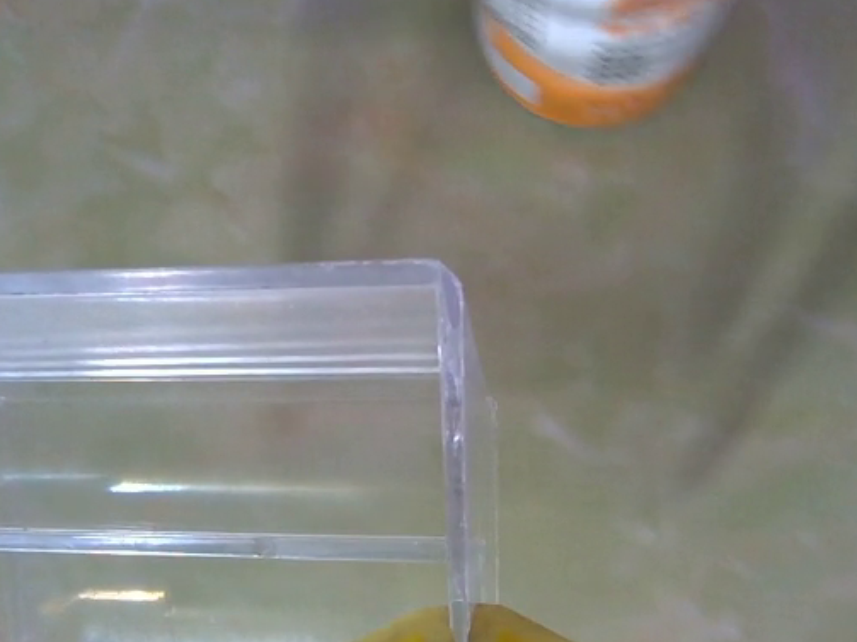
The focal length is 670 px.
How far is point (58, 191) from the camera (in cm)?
17.8
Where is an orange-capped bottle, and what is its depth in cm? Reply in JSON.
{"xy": [590, 50], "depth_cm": 11.6}
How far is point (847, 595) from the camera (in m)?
0.159
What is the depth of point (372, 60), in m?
0.166
